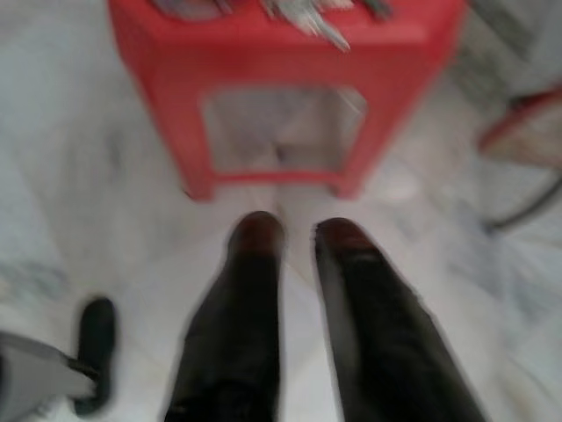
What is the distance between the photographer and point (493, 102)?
2.663ft

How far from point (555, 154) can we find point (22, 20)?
3.480ft

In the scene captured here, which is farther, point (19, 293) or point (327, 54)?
point (19, 293)

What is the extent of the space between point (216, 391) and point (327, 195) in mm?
641

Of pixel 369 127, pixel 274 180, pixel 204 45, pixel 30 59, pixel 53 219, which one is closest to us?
pixel 204 45

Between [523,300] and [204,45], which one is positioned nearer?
[204,45]

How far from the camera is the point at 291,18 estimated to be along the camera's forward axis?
25.0 centimetres

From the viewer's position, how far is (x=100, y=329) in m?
0.620

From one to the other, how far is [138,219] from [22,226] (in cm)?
21.7

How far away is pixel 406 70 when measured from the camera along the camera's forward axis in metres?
0.273

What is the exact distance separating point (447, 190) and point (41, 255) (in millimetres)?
800

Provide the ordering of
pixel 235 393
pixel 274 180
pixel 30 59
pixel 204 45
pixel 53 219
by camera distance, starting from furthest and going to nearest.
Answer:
1. pixel 30 59
2. pixel 53 219
3. pixel 274 180
4. pixel 204 45
5. pixel 235 393

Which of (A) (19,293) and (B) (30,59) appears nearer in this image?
(A) (19,293)

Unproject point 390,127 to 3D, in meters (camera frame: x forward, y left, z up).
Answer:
(0.384, -0.121, 0.087)

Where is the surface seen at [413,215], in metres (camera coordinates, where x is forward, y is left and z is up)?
(0.708, -0.268, -0.016)

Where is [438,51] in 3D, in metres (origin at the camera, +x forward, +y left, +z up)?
(0.265, -0.120, 0.118)

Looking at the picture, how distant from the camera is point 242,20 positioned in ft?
0.831

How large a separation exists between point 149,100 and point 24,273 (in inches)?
21.36

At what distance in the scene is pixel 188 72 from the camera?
0.262 metres

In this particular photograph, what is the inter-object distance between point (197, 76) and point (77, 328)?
0.558 meters

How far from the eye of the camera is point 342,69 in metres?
0.261

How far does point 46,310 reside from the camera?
2.134 ft

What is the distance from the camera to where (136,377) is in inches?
25.13
